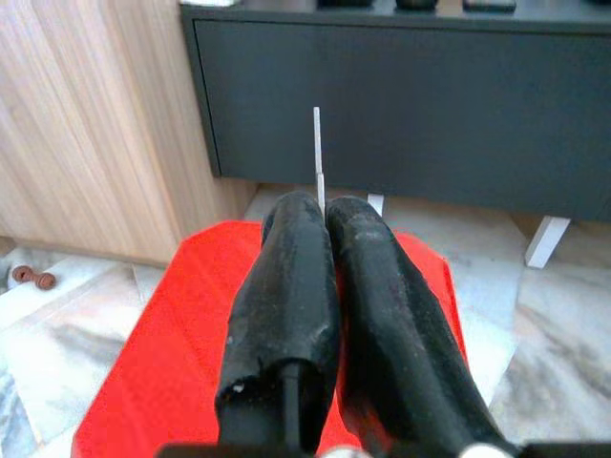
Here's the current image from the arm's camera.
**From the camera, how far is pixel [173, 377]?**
255 mm

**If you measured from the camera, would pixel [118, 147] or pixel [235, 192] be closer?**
Pixel [118, 147]

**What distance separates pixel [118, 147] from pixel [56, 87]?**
118 mm

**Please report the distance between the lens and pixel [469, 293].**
841 mm

